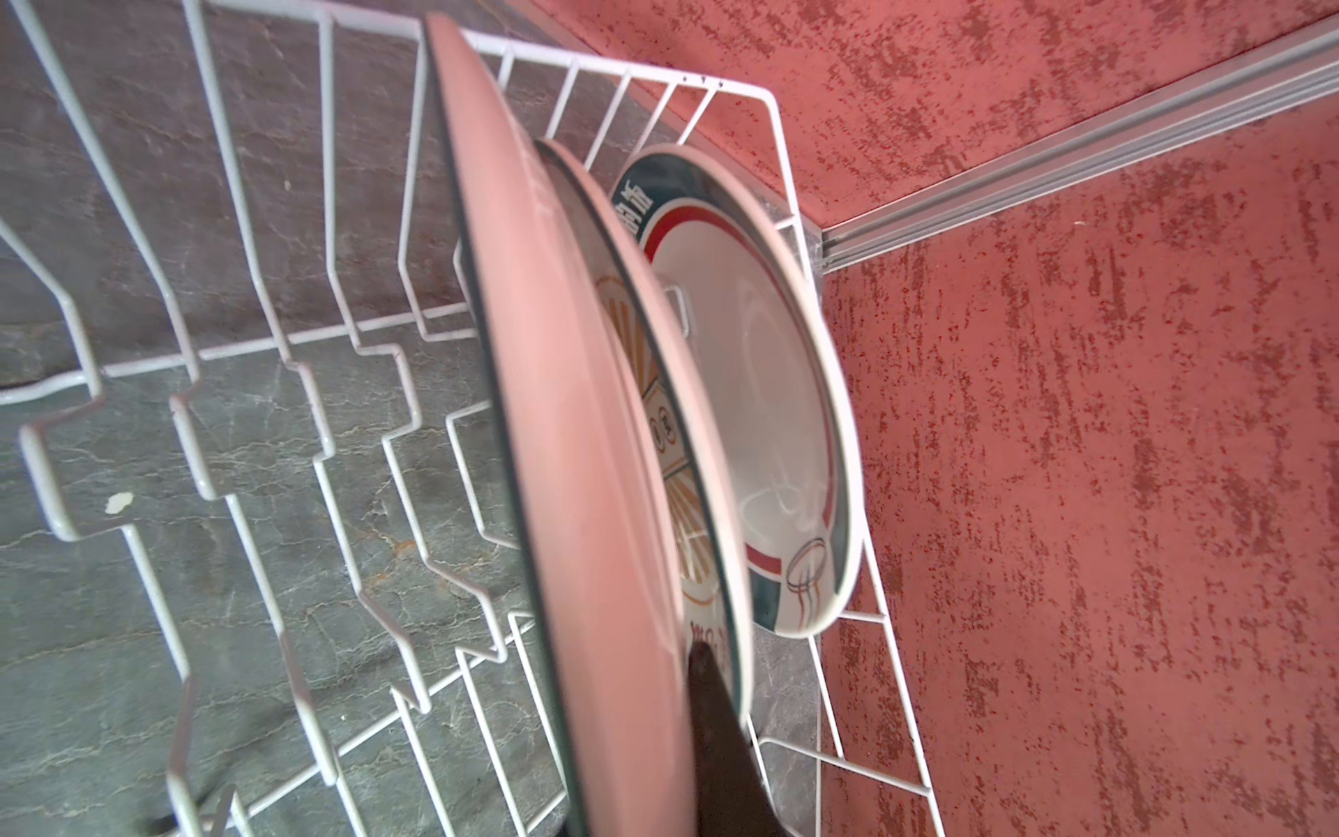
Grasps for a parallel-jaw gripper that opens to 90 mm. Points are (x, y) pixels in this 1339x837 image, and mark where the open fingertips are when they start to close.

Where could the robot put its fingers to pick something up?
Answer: [[105, 622], [212, 579]]

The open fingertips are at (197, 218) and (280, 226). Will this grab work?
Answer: Yes

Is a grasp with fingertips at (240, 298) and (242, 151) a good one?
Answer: Yes

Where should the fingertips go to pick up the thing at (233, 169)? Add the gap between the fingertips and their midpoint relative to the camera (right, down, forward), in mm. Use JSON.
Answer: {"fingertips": [[192, 225], [285, 223]], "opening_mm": 26, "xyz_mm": [-152, -62, 170]}

